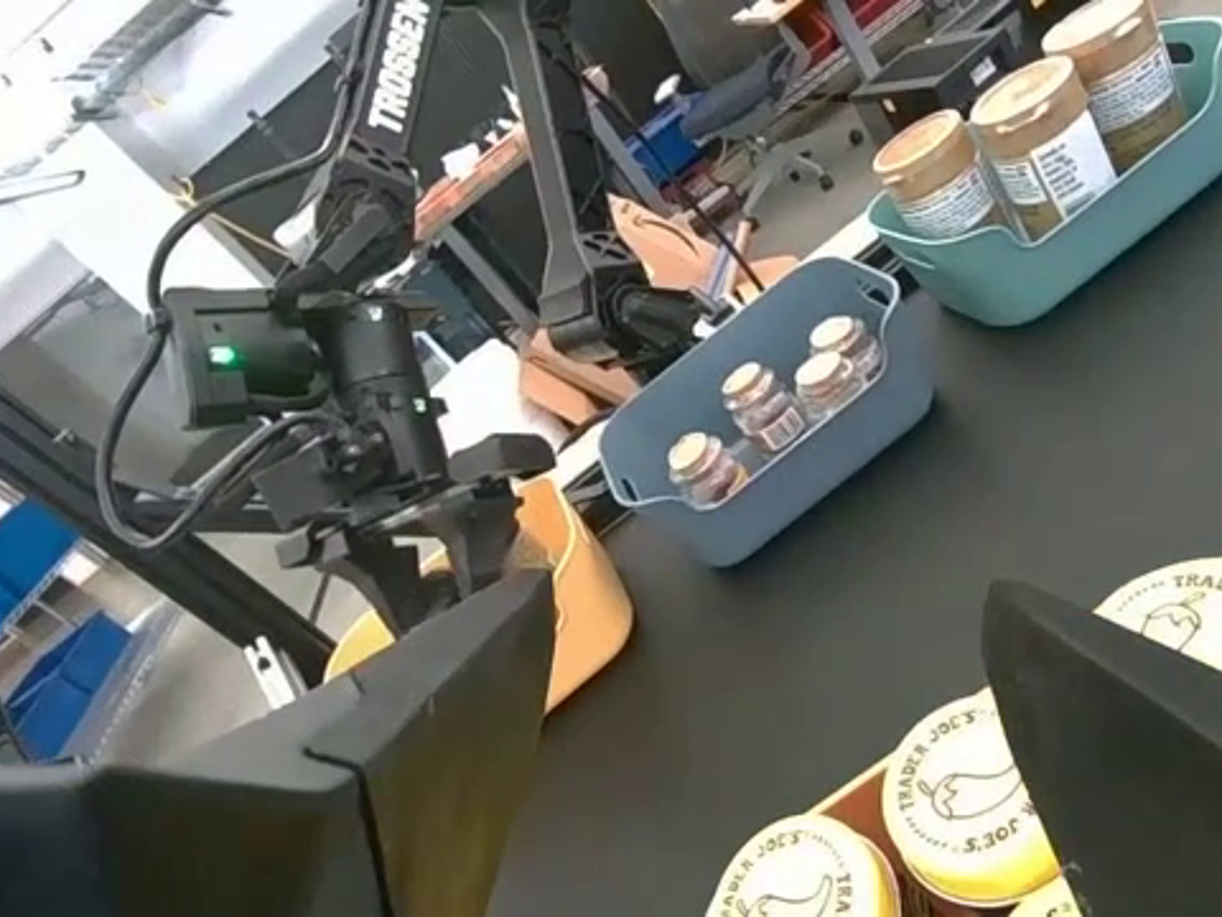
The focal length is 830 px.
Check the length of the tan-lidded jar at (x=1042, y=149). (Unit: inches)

3.4in or so.

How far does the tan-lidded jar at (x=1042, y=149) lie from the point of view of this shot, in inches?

18.0in.

